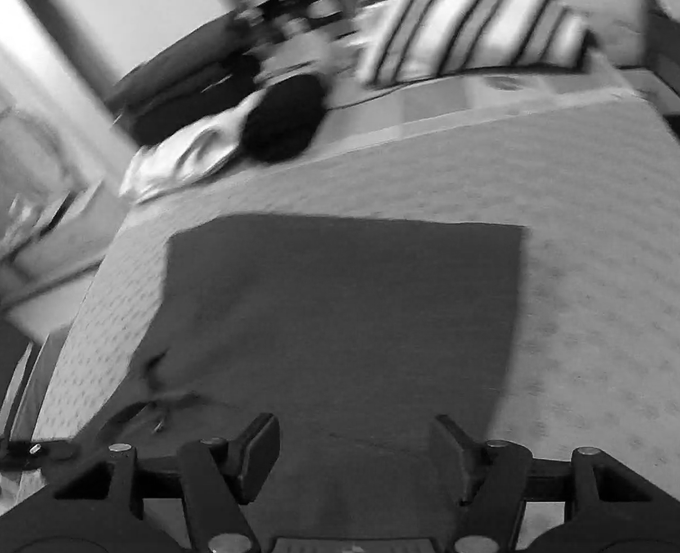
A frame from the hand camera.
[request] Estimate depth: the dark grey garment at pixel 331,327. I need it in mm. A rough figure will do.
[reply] 305
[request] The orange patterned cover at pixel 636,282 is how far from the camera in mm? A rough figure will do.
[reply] 246
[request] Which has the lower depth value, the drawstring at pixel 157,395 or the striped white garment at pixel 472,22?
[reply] drawstring
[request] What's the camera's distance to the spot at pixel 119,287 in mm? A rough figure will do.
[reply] 538
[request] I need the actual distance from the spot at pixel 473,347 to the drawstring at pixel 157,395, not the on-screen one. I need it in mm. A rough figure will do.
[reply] 269
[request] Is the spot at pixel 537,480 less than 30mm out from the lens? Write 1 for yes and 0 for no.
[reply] 0
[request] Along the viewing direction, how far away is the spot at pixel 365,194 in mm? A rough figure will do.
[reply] 423
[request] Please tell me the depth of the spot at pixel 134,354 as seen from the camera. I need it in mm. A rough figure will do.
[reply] 396
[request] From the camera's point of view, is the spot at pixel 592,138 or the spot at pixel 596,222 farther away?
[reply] spot at pixel 592,138
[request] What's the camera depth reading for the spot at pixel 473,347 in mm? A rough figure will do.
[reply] 248
